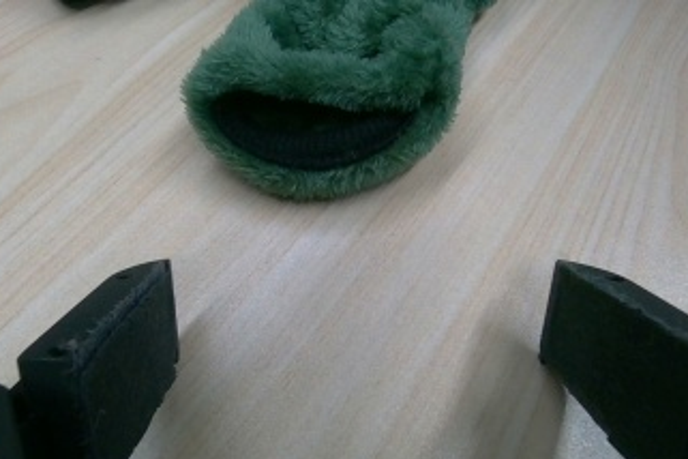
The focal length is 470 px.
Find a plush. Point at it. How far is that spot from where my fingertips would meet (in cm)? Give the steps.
Where the fingertips would meet: pixel (361, 284), depth ≈ 11.2 cm
Plush: pixel (324, 82), depth ≈ 10.5 cm
Ahead = object depth − fingertip depth = 10.5 − 11.2 = -0.7 cm
Right of the fingertips ≈ -0.9 cm
Down from the fingertips ≈ -4.6 cm
Distance = √(ahead² + right² + down²) = √((-0.7)² + (-0.9)² + (-4.6)²) = 4.7 cm
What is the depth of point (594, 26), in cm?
15.6
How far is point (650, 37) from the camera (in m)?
0.153
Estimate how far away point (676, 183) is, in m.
0.124
